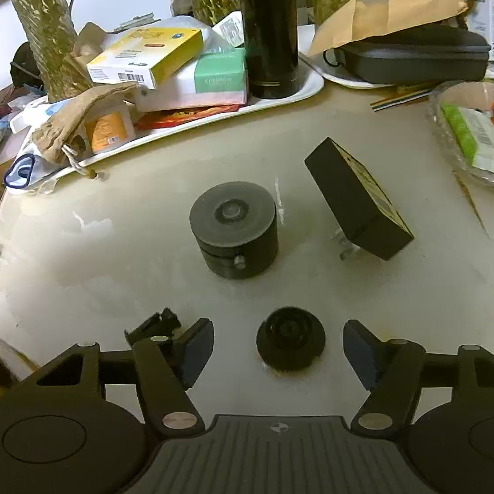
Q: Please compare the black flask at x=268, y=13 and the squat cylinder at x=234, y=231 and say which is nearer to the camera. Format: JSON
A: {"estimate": "squat cylinder"}
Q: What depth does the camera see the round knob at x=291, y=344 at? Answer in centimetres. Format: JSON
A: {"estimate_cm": 18.3}
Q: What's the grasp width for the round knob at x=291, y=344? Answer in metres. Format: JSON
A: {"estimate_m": 0.040}
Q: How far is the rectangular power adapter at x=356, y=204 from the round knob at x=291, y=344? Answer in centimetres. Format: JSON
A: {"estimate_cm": 9.3}
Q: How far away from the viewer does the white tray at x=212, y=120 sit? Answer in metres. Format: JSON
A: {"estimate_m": 0.339}
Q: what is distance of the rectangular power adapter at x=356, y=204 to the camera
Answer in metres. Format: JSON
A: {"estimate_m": 0.202}
